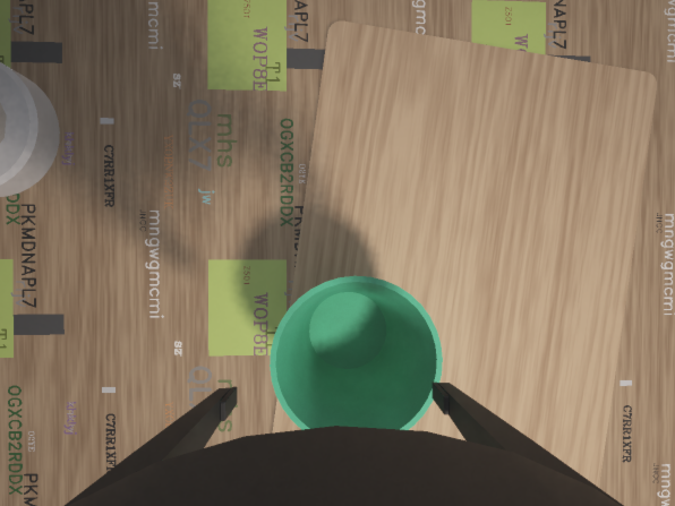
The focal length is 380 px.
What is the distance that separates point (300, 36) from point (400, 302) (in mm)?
204

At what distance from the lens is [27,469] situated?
26.9 cm

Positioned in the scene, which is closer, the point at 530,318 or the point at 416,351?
the point at 416,351

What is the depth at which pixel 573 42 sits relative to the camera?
28.1 cm

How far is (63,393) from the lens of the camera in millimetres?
270

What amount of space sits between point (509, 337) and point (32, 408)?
346 millimetres

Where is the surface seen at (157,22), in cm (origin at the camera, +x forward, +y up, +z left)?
(27.3, 16.3, 12.7)

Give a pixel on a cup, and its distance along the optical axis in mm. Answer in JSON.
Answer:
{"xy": [356, 357], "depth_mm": 269}

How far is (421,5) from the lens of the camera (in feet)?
0.913

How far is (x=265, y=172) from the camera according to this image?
0.901 feet

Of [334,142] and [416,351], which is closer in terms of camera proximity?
[416,351]

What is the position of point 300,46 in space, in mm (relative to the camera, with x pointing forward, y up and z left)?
(276, 148, 26)

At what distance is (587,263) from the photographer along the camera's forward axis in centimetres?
27.8

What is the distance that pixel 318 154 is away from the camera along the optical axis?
273 millimetres

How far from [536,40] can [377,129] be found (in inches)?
5.38

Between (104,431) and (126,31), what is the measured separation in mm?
285

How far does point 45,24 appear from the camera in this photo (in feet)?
0.887
